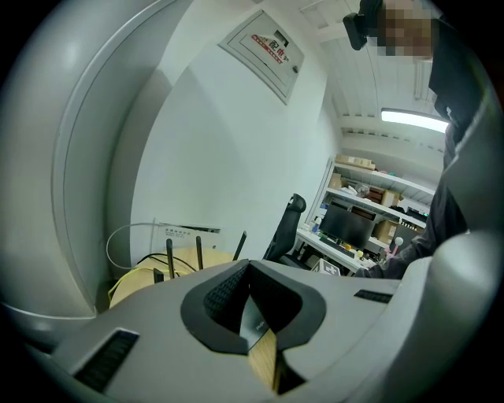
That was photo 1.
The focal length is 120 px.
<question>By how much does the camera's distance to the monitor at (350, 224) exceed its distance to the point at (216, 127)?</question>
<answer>Roughly 82.7 cm.</answer>
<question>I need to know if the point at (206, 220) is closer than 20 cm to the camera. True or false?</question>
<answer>false</answer>
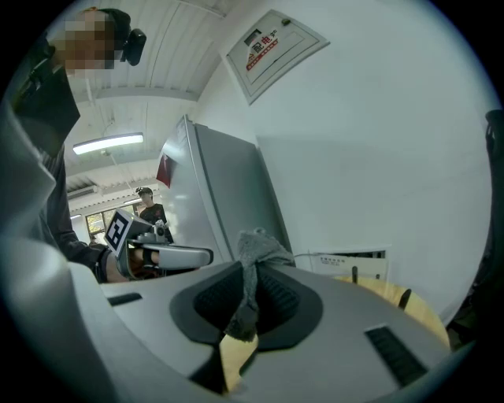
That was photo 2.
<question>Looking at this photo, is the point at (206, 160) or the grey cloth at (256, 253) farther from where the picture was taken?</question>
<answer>The point at (206, 160) is the farther one.</answer>
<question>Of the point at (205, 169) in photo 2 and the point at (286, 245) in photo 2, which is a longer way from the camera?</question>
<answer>The point at (286, 245) in photo 2 is more distant.</answer>
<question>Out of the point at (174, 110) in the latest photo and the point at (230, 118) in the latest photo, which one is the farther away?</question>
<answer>It would be the point at (174, 110) in the latest photo.</answer>
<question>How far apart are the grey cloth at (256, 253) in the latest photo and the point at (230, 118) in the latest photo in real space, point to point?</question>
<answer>About 121.6 cm apart.</answer>
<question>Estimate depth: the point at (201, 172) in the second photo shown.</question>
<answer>Roughly 42.1 cm.</answer>
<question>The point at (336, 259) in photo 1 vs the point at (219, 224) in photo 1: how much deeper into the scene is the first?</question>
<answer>Looks like 41.9 cm.</answer>
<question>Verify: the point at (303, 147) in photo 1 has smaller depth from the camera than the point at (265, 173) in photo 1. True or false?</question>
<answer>false</answer>
